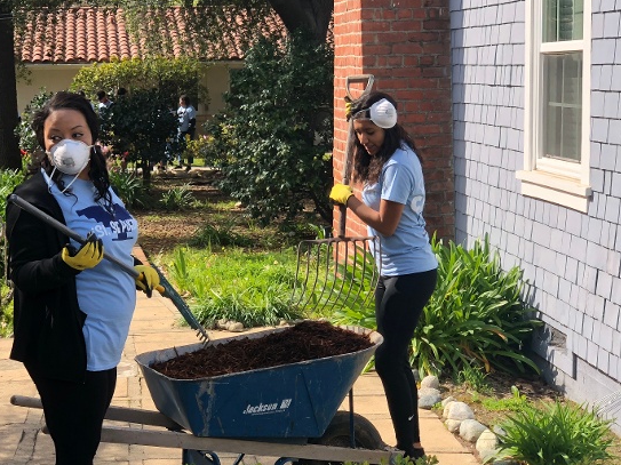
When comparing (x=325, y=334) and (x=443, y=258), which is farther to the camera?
(x=443, y=258)

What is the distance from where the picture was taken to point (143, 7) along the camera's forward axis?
19043mm

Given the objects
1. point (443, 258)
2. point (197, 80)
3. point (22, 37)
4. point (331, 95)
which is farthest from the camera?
point (197, 80)

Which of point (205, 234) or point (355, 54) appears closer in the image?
point (355, 54)

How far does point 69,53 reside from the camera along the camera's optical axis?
36286 millimetres

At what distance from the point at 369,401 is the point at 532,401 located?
3.38 ft

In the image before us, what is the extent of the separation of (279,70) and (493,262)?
19.9 ft

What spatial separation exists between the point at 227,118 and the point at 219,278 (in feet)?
14.8

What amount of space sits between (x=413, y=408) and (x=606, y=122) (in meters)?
2.32

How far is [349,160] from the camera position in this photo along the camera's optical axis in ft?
20.1

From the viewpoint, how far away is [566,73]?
7.94 m

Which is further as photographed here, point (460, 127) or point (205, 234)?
point (205, 234)

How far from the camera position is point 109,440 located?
4.51m

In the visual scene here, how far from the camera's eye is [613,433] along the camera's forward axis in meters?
6.89

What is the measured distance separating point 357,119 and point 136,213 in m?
13.1

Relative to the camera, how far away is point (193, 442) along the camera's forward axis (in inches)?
182

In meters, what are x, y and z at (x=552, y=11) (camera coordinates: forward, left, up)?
(8.09, -1.63, 1.48)

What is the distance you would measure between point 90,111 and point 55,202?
0.38m

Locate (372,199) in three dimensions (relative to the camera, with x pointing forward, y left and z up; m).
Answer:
(5.90, -0.30, 0.16)

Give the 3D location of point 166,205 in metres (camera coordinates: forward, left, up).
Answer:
(19.11, 2.32, 0.44)

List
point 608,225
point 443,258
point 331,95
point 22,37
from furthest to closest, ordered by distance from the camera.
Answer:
point 22,37 > point 331,95 > point 443,258 > point 608,225

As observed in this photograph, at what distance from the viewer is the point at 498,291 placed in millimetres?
8373

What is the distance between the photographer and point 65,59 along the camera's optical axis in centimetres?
3550
